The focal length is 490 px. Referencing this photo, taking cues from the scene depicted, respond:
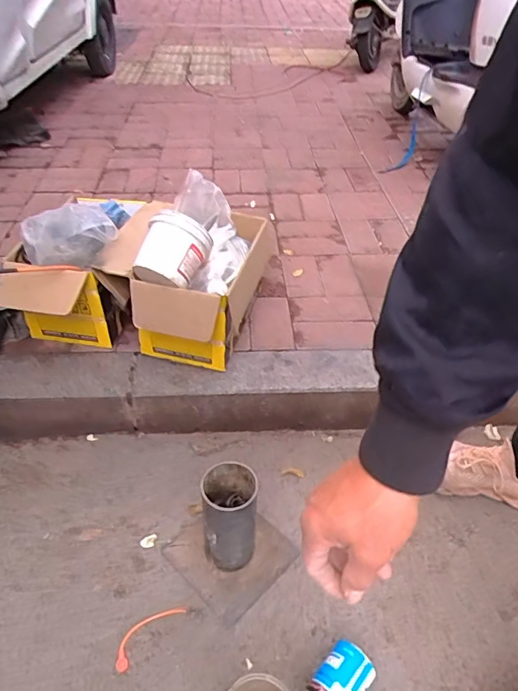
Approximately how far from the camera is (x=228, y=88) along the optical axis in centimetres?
242.3

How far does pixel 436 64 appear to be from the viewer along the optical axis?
5.097ft

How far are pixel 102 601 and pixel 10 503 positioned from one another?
0.271 metres

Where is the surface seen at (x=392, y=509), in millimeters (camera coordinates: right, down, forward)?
(99, 121, 360)

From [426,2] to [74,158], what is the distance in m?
1.390

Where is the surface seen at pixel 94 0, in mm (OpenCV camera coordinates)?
(-660, -1388, 1958)

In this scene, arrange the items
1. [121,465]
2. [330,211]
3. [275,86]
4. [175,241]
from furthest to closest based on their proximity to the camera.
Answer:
[275,86], [330,211], [121,465], [175,241]

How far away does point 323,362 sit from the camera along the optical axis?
1.055 metres

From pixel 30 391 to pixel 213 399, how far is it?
0.355 meters

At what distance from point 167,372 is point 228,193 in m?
0.859

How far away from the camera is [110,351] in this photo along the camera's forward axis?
1.038 metres

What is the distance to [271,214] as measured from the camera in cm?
152.8

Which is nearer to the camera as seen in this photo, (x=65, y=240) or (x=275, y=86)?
(x=65, y=240)

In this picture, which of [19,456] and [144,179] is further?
[144,179]

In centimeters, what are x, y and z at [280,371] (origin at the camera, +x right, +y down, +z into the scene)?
(4.5, 5.4, 102.9)

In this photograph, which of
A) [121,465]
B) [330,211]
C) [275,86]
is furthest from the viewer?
[275,86]

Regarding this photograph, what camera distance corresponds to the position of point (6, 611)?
0.767 metres

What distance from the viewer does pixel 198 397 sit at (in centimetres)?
98.5

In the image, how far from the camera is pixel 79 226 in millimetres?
921

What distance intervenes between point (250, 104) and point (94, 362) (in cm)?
177.1

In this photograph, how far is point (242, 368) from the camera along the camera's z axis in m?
1.024

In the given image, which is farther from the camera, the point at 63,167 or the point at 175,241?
the point at 63,167

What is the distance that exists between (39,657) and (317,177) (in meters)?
1.577
